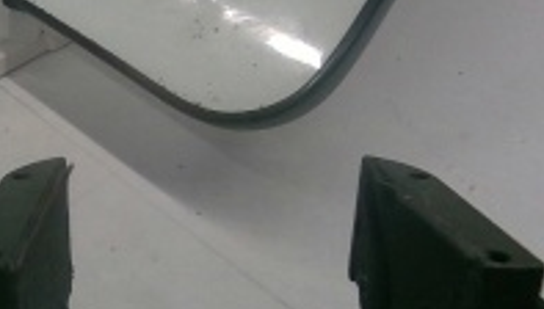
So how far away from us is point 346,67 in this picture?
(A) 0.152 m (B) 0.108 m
A
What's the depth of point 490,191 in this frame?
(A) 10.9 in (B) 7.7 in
B
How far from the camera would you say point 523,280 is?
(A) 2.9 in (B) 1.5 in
A
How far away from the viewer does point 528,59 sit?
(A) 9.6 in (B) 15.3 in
A
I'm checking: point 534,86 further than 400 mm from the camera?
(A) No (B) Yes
A
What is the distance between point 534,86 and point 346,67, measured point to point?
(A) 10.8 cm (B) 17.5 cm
A
